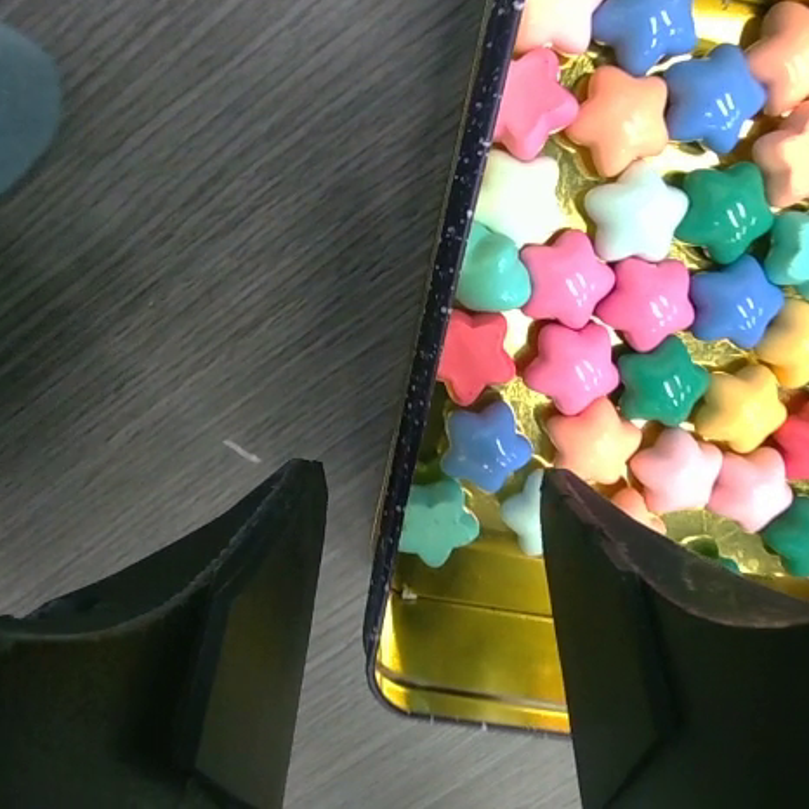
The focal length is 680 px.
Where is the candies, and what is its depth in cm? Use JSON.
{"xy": [705, 308], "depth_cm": 16.8}
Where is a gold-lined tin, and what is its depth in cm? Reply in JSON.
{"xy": [488, 672], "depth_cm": 16.2}
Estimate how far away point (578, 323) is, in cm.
16.5
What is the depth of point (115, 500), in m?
0.188
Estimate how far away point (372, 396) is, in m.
0.185
